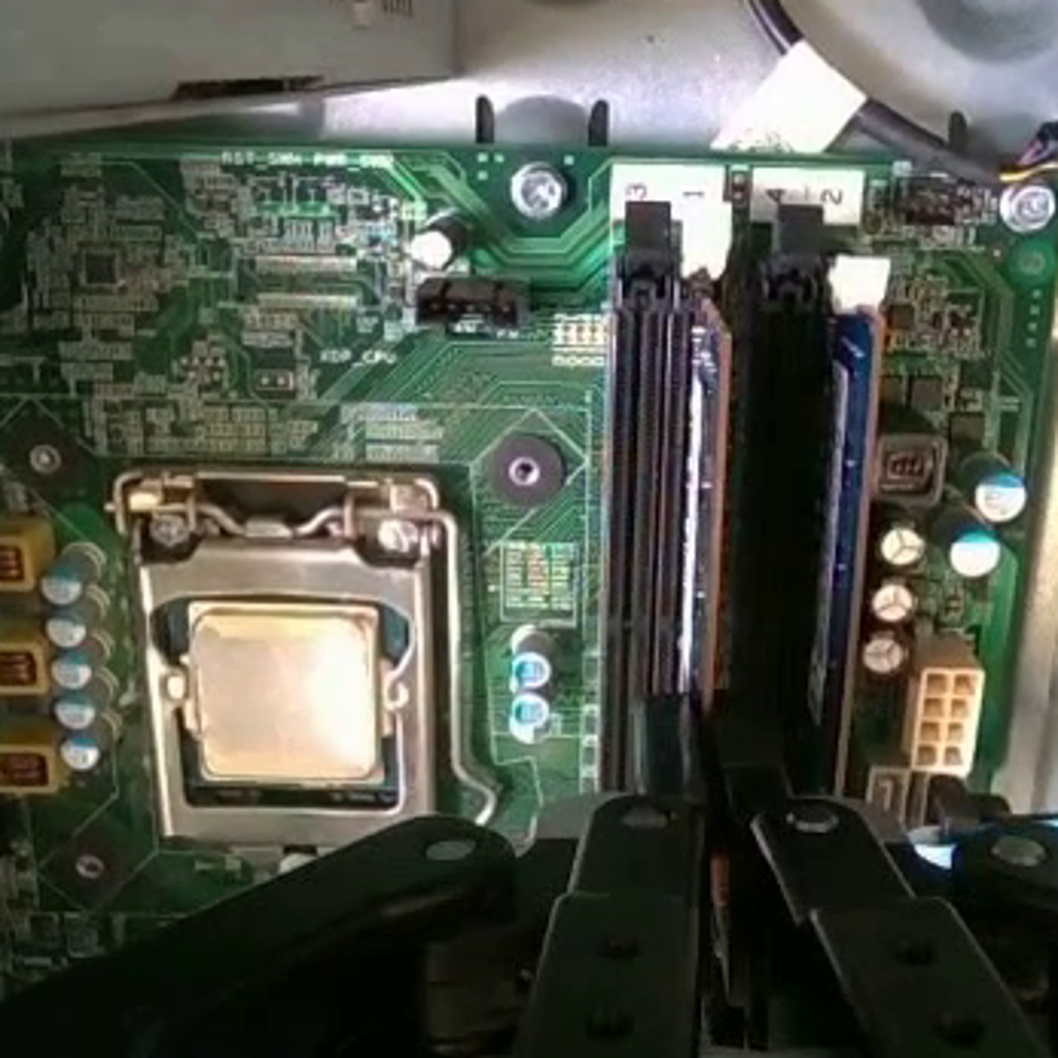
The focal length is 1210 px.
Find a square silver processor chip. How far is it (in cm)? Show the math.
Position in the image: (282, 708)
Edge pixels: (190, 693), (379, 693)
Size in pixels = 379 − 190 = 189 px
Physical size ≈ 3.0 cm
Depth = focal length × physical size / size in pixels = 1210 × 3.0 / 189 = 19.2 cm
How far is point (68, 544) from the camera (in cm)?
19.1
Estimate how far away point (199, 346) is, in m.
0.183
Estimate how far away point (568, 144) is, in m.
0.176
